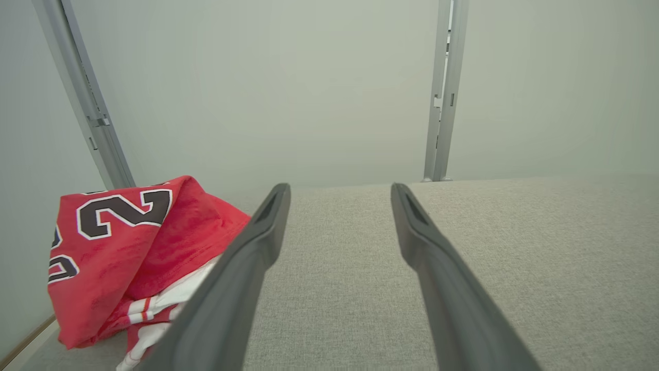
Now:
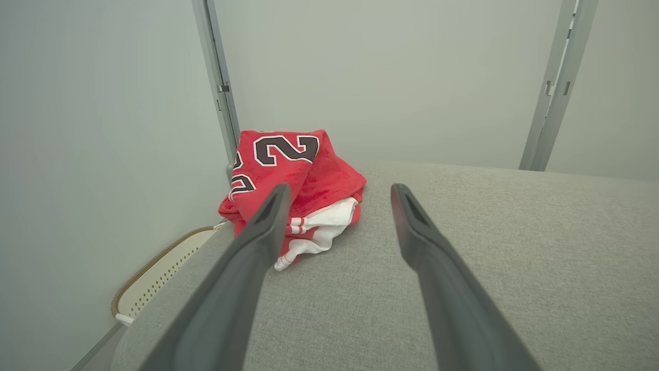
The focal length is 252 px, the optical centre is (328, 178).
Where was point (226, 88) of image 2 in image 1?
[102, 122]
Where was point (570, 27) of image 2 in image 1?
[447, 41]
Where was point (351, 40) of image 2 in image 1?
[245, 62]
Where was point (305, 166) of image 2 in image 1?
[146, 232]
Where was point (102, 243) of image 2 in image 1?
out of view
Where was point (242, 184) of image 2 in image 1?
[61, 269]
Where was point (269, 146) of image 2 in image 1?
[99, 212]
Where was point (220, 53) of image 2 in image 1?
[94, 81]
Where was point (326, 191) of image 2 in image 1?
[193, 251]
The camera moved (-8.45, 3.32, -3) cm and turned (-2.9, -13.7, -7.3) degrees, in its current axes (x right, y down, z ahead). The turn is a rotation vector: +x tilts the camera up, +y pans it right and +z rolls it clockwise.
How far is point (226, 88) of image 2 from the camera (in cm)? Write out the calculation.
Match in image 1: (102, 122)
Lens distortion: too large to triangulate
Depth ≈ 85.2 cm
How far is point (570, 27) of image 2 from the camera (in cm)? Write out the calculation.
Match in image 1: (447, 41)
Lens distortion: too large to triangulate
Depth ≈ 57.2 cm
